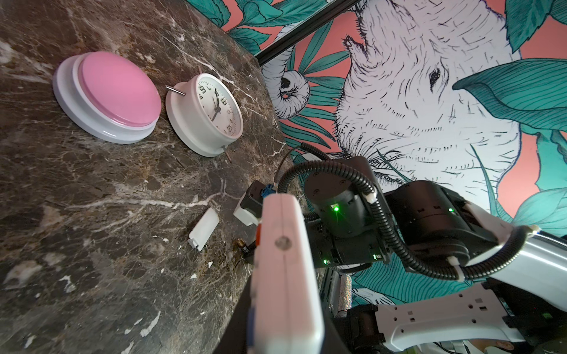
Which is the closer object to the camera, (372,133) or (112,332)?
(112,332)

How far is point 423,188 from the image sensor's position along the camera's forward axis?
0.220m

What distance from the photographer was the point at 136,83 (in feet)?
0.691

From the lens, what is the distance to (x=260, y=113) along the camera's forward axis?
0.569 m

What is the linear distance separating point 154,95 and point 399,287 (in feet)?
2.801

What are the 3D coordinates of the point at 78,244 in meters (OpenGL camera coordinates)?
(-0.159, -0.056, -0.159)

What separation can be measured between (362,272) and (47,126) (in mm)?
843

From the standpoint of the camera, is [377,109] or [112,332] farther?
[377,109]

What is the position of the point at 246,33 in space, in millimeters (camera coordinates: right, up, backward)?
(-96, 399, -618)

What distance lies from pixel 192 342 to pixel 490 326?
41.5cm

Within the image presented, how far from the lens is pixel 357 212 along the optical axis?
19.2 centimetres

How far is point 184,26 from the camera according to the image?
0.376m

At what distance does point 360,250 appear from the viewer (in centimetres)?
22.4

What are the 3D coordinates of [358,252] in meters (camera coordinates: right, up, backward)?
(0.091, -0.087, -0.226)

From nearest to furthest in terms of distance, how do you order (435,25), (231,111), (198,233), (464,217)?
(464,217)
(198,233)
(231,111)
(435,25)

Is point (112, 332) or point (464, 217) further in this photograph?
point (464, 217)

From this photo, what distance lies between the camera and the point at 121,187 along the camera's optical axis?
198 mm

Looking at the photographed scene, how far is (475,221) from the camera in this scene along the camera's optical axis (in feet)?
0.661

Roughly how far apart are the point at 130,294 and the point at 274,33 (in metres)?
0.734

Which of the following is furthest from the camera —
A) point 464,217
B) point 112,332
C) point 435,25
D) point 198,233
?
point 435,25

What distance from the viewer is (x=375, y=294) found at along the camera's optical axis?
2.351 feet

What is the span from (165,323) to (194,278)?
0.047 m

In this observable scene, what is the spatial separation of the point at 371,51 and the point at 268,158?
1.530 feet
